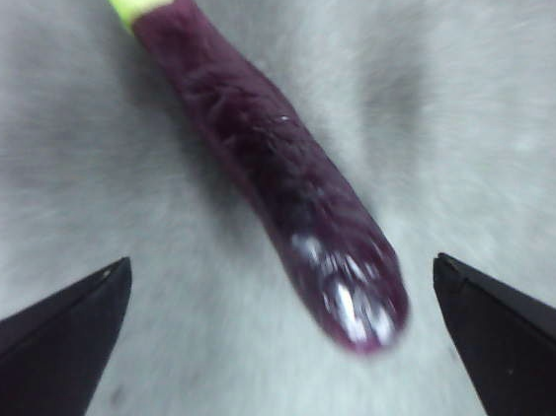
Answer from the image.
For the TCP to aim directly at the eggplant, the required in-plane correction is 0.6cm left and 2.0cm up.
Along where the gripper points, the separation between its tips and the eggplant is 4.0cm.
